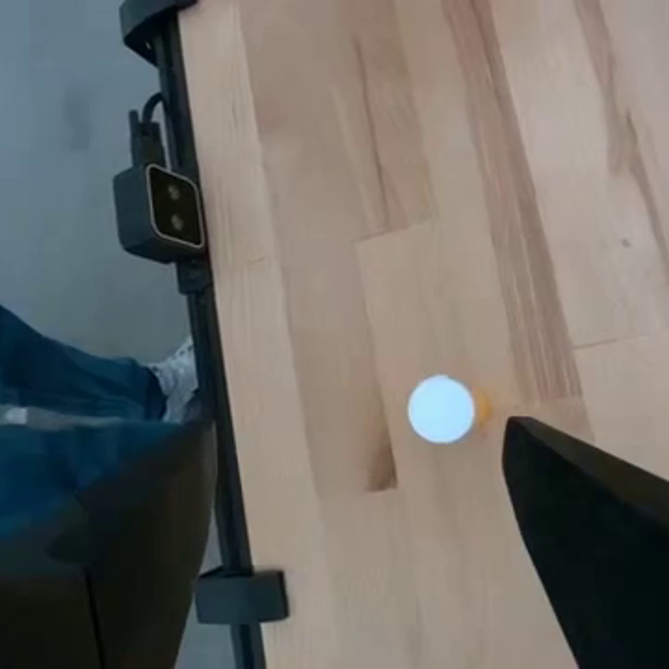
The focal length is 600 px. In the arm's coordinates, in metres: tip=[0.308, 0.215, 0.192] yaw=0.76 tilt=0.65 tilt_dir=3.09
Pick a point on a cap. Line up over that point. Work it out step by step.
Cap: at (441, 409)
Where the gripper would land: (514, 412)
Gap right in the picture ≈ -0.018 m
Gap up in the picture ≈ 0.002 m
Picture right, in the arm's axes = (cos(yaw), sin(yaw)) = (cos(0.76), sin(0.76)) = (0.725, 0.689)
Picture up, in the arm's axes = (-sin(yaw), cos(yaw)) = (-0.689, 0.725)
Move = gap right · picture right + gap up · picture up = -0.018 · (0.725, 0.689) + 0.002 · (-0.689, 0.725) = (-0.014, -0.011) m
Target = tip + move = (0.308, 0.215) + (-0.014, -0.011) = (0.294, 0.204) m
Distance to move = √((-0.014)² + (-0.011)²) = 0.018 m
Lined up to begin with (within 0.02 m)? 0.018 < 0.02, so yes
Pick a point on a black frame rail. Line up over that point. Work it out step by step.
Black frame rail: at (190, 296)
Where the gripper would land: (514, 412)
Gap right in the picture ≈ -0.186 m
Gap up in the picture ≈ 0.068 m
Picture right, in the arm's axes = (cos(yaw), sin(yaw)) = (cos(0.76), sin(0.76)) = (0.725, 0.689)
Picture up, in the arm's axes = (-sin(yaw), cos(yaw)) = (-0.689, 0.725)
Move = gap right · picture right + gap up · picture up = -0.186 · (0.725, 0.689) + 0.068 · (-0.689, 0.725) = (-0.182, -0.079) m
Target = tip + move = (0.308, 0.215) + (-0.182, -0.079) = (0.126, 0.136) m
Distance to move = √((-0.182)² + (-0.079)²) = 0.198 m
Lined up to begin with (within 0.02 m)? 0.198 ≥ 0.02, so no
